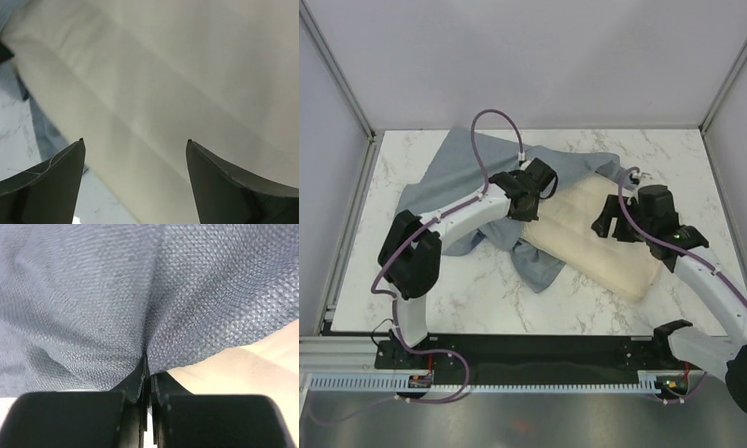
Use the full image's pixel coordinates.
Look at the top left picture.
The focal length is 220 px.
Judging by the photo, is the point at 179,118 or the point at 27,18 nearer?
the point at 179,118

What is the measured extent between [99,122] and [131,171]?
0.194 ft

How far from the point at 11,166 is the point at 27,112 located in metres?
0.109

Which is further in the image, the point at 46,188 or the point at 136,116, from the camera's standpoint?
the point at 136,116

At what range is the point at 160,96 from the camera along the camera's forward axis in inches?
7.94

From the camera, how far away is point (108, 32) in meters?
0.215

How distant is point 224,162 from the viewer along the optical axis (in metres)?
0.105

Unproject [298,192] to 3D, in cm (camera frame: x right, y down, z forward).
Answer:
(4.6, 2.5, 7.0)

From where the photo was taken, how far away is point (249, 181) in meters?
0.082

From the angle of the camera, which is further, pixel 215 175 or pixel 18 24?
pixel 18 24

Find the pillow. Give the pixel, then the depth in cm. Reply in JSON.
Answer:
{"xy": [195, 53], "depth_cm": 19.1}

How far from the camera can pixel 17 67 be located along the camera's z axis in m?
0.253

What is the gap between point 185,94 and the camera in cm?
19.5

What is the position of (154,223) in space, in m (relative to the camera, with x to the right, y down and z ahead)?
(0.004, 0.108, 0.211)

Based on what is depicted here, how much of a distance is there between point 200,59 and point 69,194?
0.145 m

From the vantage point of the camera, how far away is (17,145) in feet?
1.250

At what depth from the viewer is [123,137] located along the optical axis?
215 millimetres

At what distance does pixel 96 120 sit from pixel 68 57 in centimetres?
7.2
